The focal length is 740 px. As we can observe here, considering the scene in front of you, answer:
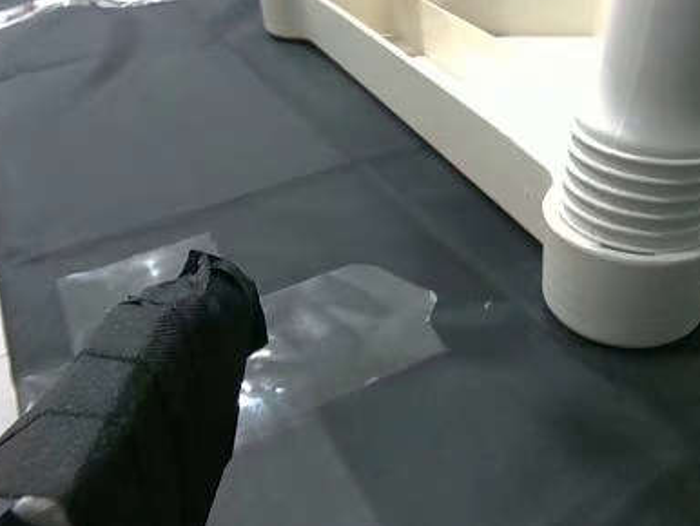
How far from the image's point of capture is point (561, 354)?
219 millimetres

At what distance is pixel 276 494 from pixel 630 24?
0.478 feet

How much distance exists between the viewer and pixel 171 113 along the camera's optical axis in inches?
15.21

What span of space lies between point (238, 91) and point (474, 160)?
0.532 ft

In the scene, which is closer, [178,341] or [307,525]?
[178,341]

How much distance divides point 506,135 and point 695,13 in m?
0.10

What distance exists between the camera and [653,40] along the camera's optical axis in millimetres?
174

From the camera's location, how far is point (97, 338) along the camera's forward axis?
8.3 centimetres

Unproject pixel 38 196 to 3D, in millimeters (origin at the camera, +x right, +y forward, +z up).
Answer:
(-128, 328, 28)

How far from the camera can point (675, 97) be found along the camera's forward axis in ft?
0.58

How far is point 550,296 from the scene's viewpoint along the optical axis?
0.23 m

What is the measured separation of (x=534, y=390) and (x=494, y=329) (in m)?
0.03

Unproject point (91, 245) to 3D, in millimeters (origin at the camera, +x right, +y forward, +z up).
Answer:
(-95, 293, 7)

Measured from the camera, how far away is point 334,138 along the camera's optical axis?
350 mm

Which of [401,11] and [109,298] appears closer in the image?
[109,298]

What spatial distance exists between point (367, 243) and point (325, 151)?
0.08 metres

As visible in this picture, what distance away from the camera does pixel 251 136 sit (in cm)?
35.8

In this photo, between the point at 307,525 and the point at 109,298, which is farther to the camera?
the point at 109,298

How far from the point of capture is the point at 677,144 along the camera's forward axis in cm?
18.0

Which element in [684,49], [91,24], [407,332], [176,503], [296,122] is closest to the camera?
[176,503]

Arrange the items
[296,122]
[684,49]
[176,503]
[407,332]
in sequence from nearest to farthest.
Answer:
[176,503] → [684,49] → [407,332] → [296,122]

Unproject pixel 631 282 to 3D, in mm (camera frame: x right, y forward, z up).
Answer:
(76, 197, -5)

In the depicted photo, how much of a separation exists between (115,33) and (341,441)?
379 millimetres
